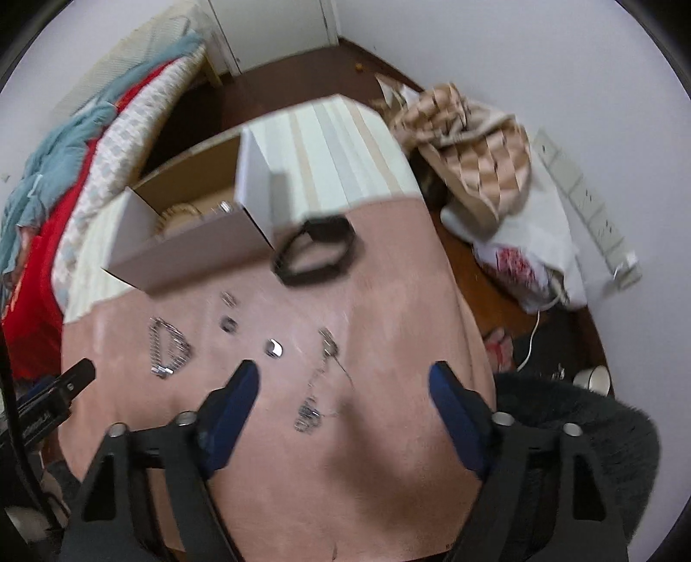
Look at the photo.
- need width of the black wristband located at (334, 229)
Reply in plain English.
- My estimate is 6.9 cm.
- Next, the distance between the black wristband located at (334, 229) and the cardboard box located at (231, 172). Reply in plain English.
- About 15.8 cm.
